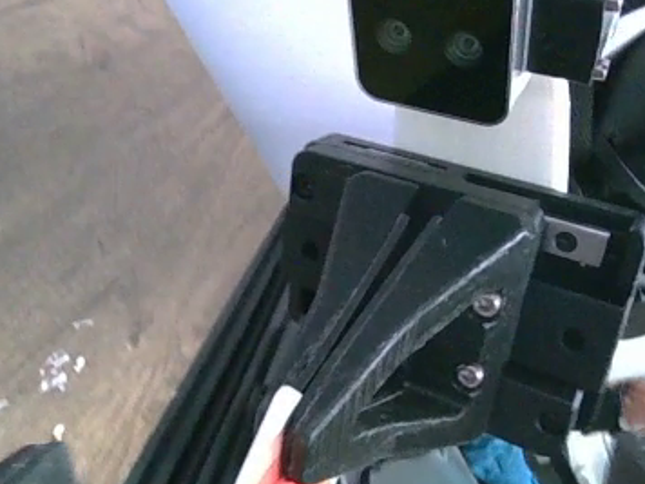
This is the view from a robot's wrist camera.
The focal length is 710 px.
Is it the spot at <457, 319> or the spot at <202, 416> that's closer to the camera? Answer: the spot at <457, 319>
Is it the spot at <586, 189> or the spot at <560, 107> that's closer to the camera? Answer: the spot at <560, 107>
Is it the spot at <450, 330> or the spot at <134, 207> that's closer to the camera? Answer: the spot at <450, 330>
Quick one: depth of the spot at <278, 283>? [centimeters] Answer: 63.1 cm
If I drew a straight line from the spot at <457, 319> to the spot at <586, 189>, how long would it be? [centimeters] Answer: 11.0 cm
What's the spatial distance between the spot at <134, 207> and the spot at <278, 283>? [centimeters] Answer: 18.0 cm
